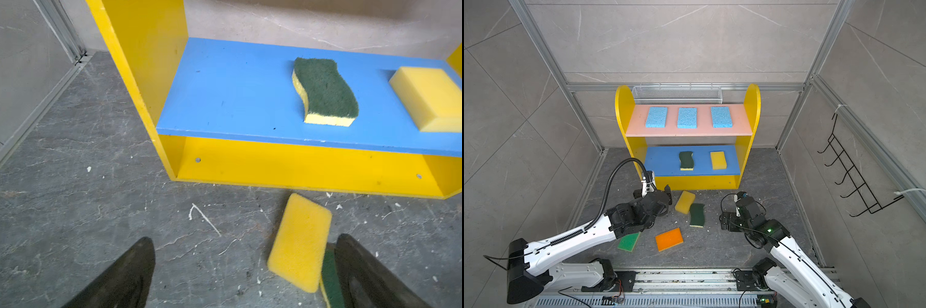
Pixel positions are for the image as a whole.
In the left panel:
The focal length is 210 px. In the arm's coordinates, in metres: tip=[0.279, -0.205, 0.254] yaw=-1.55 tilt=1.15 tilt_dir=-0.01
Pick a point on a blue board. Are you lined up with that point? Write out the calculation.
Blue board: at (238, 97)
Spot straight below the gripper: (229, 292)
Error right in the picture ≈ 0.000 m
Error up in the picture ≈ 0.207 m
Picture right, in the arm's axes = (cos(yaw), sin(yaw)) = (cos(-1.55), sin(-1.55)) = (0.021, -1.000)
Picture up, in the arm's axes = (-sin(yaw), cos(yaw)) = (1.000, 0.021)
Move = error right × picture right + error up × picture up = 0.000 × (0.021, -1.000) + 0.207 × (1.000, 0.021) = (0.207, 0.004) m
New position = tip + move = (0.279, -0.205) + (0.207, 0.004) = (0.486, -0.201) m
Distance to move = √(0.207² + 0.004²) = 0.207 m
Lined up (within 0.02 m)? 0.207 ≥ 0.02, so no
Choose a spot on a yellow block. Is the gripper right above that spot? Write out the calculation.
Yellow block: at (435, 99)
Spot straight below the gripper: (229, 292)
Error right in the picture ≈ 0.270 m
Error up in the picture ≈ 0.190 m
Picture right, in the arm's axes = (cos(yaw), sin(yaw)) = (cos(-1.55), sin(-1.55)) = (0.021, -1.000)
Picture up, in the arm's axes = (-sin(yaw), cos(yaw)) = (1.000, 0.021)
Move = error right × picture right + error up × picture up = 0.270 × (0.021, -1.000) + 0.190 × (1.000, 0.021) = (0.196, -0.266) m
New position = tip + move = (0.279, -0.205) + (0.196, -0.266) = (0.475, -0.471) m
Distance to move = √(0.196² + (-0.266)²) = 0.330 m
Lined up (within 0.02 m)? 0.330 ≥ 0.02, so no
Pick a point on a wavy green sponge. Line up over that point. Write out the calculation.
Wavy green sponge: at (326, 90)
Spot straight below the gripper: (229, 292)
Error right in the picture ≈ 0.120 m
Error up in the picture ≈ 0.204 m
Picture right, in the arm's axes = (cos(yaw), sin(yaw)) = (cos(-1.55), sin(-1.55)) = (0.021, -1.000)
Picture up, in the arm's axes = (-sin(yaw), cos(yaw)) = (1.000, 0.021)
Move = error right × picture right + error up × picture up = 0.120 × (0.021, -1.000) + 0.204 × (1.000, 0.021) = (0.207, -0.116) m
New position = tip + move = (0.279, -0.205) + (0.207, -0.116) = (0.486, -0.321) m
Distance to move = √(0.207² + (-0.116)²) = 0.237 m
Lined up already (within 0.02 m)? 0.237 ≥ 0.02, so no
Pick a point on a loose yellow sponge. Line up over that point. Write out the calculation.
Loose yellow sponge: at (300, 242)
Spot straight below the gripper: (229, 292)
Error right in the picture ≈ 0.102 m
Error up in the picture ≈ 0.055 m
Picture right, in the arm's axes = (cos(yaw), sin(yaw)) = (cos(-1.55), sin(-1.55)) = (0.021, -1.000)
Picture up, in the arm's axes = (-sin(yaw), cos(yaw)) = (1.000, 0.021)
Move = error right × picture right + error up × picture up = 0.102 × (0.021, -1.000) + 0.055 × (1.000, 0.021) = (0.057, -0.101) m
New position = tip + move = (0.279, -0.205) + (0.057, -0.101) = (0.336, -0.306) m
Distance to move = √(0.057² + (-0.101)²) = 0.116 m
Lined up already (within 0.02 m)? 0.116 ≥ 0.02, so no
